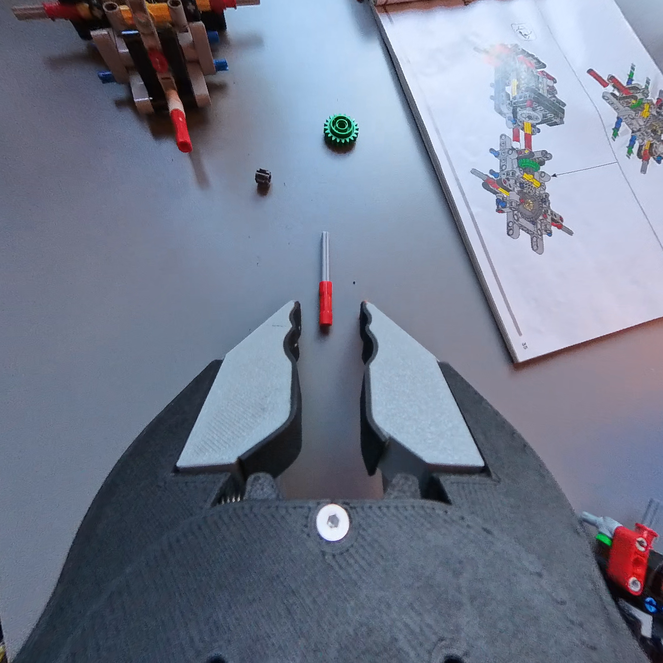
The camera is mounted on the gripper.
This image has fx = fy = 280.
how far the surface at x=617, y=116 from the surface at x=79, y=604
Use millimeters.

approximately 343 mm

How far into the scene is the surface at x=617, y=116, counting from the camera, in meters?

approximately 0.195 m

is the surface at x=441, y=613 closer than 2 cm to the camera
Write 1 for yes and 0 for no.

0

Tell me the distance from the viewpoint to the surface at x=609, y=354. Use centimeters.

approximately 16.4 cm

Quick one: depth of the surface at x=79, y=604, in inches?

approximately 1.7 in

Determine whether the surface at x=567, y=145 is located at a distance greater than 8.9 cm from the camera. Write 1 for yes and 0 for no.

1

